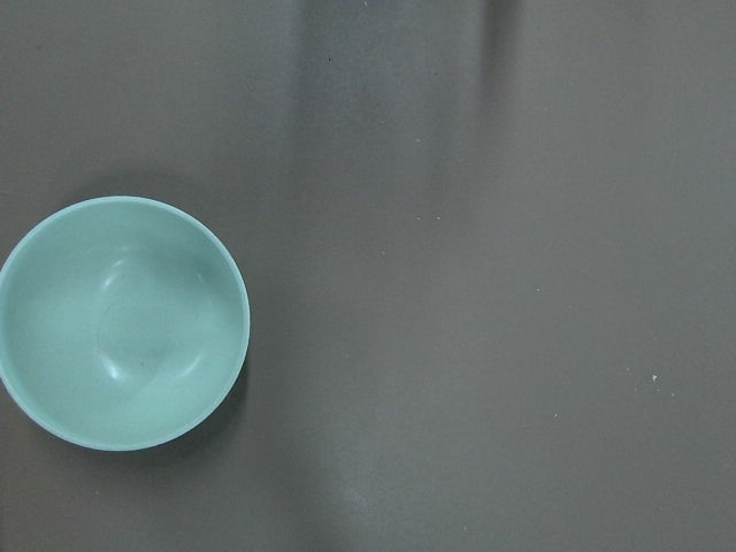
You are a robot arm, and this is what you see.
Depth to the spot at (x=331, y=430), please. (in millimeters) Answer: Approx. 344 millimeters.
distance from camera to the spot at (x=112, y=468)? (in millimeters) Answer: Approx. 333 millimeters.
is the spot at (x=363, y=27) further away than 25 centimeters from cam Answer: Yes.
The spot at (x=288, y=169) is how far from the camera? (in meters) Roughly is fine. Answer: Approx. 0.34 meters.
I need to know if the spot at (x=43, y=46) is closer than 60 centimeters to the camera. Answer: Yes.
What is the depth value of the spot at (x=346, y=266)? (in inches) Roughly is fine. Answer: Approx. 14 inches.
